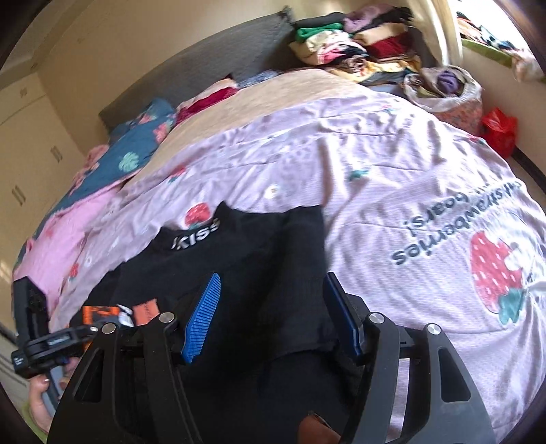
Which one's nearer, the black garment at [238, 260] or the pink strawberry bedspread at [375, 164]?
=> The black garment
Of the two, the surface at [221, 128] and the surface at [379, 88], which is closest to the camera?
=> The surface at [221, 128]
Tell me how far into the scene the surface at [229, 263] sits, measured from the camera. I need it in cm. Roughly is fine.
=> Roughly 25 cm
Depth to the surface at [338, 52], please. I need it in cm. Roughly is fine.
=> Roughly 98 cm
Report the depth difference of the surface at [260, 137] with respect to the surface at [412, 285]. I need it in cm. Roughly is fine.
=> Roughly 34 cm
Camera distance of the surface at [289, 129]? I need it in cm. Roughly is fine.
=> Roughly 47 cm
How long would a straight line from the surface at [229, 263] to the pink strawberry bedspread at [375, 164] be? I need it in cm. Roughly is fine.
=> Roughly 26 cm
